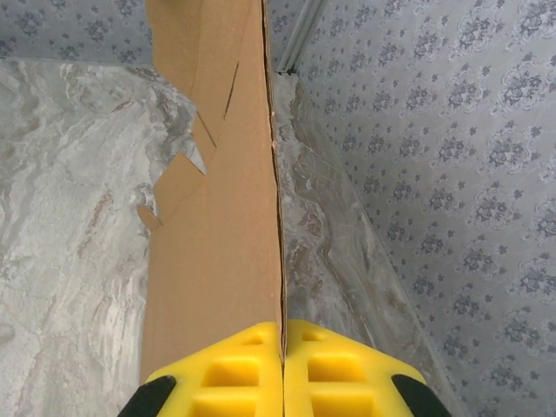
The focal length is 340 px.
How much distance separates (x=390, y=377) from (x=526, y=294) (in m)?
0.546

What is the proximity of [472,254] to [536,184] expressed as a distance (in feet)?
0.482

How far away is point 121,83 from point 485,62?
0.656 metres

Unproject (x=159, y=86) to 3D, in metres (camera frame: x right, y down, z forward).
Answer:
(-0.255, -0.261, 0.719)

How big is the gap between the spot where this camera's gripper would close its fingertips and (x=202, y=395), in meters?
0.037

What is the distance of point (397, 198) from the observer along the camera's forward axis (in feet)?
2.212

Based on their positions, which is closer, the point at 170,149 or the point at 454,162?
the point at 454,162

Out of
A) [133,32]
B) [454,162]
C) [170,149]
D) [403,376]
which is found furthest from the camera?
[133,32]

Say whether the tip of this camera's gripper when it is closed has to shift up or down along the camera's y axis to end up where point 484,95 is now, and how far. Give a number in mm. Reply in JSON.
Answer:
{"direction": "up", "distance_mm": 205}

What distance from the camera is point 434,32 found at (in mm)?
556

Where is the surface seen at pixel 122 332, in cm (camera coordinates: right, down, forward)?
(-21.7, 17.1, 46.8)

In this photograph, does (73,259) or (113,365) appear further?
(73,259)

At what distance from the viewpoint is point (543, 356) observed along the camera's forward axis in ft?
1.558

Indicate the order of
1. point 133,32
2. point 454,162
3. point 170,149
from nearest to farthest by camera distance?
point 454,162, point 170,149, point 133,32

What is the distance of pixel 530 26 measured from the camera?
439mm

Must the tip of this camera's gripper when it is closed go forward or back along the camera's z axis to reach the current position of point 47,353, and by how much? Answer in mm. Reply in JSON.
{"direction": "forward", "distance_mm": 334}

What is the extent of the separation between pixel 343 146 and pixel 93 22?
23.17 inches

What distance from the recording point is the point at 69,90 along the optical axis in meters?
0.637

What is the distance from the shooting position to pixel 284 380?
0.062 meters

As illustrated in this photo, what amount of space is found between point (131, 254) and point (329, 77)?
0.594m

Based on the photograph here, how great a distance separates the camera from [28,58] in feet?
2.109

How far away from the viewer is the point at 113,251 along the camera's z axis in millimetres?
518

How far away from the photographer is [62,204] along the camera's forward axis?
0.527 m

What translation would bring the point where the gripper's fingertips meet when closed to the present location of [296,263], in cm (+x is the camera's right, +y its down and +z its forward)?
(3.1, 6.4, 52.3)

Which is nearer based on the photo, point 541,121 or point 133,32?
point 541,121

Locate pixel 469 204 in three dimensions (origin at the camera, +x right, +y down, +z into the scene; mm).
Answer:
(306, -7, 542)

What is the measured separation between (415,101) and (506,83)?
0.506 feet
